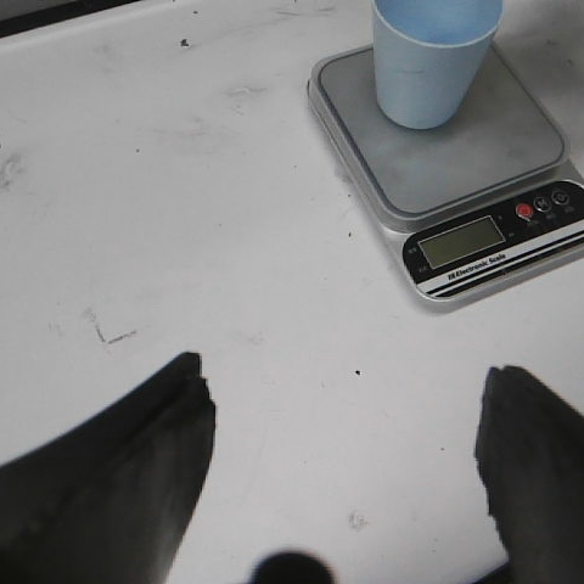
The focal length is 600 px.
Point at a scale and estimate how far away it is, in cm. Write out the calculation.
Location: (481, 203)
Opposite edges: (366, 204), (542, 109)
Span in pixels = √((542 − 366)² + (204 − 109)²) = 200 px
Actual span ≈ 14.3 cm
Depth = focal length × actual span / span in pixels = 600 × 14.3 / 200 = 42.9 cm
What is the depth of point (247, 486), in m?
0.325
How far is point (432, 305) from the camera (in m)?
0.381
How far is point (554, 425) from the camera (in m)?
0.091
